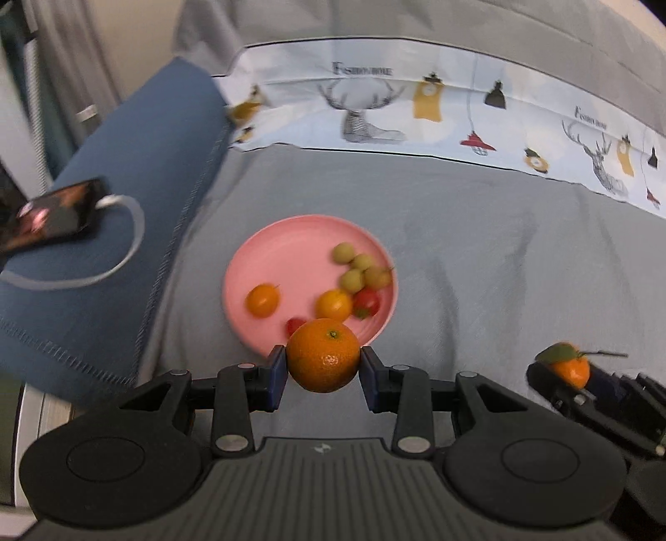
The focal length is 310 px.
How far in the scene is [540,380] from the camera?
0.157 m

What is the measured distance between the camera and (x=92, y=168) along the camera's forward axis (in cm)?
28.8

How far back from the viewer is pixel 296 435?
286 mm

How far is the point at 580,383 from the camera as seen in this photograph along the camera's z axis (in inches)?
4.99

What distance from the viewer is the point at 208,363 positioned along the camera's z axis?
31.4 centimetres

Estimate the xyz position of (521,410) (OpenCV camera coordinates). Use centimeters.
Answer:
(5.7, 3.8, 7.1)

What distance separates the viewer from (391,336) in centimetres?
33.9

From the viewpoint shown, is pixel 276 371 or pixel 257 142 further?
pixel 257 142

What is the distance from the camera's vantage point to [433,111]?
22.13 inches

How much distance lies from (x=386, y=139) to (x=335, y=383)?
0.520m

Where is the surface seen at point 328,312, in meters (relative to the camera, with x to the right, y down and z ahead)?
(0.003, 0.036, 0.327)

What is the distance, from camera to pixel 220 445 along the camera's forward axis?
5.9 cm

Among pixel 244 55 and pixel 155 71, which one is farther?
pixel 155 71

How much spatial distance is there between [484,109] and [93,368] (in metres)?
0.806

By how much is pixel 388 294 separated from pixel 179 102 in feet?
1.412

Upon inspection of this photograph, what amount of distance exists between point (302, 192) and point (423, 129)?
0.299m

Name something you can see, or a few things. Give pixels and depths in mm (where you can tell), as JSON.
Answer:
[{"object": "blue blanket", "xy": [137, 175], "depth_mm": 310}, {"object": "white cable", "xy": [139, 224]}, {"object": "grey sheet", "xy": [500, 271], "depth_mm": 377}, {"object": "orange mandarin", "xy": [324, 355], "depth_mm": 127}, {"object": "phone", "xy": [50, 217]}, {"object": "pink plate", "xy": [283, 254], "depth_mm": 391}]

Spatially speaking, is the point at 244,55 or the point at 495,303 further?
the point at 244,55
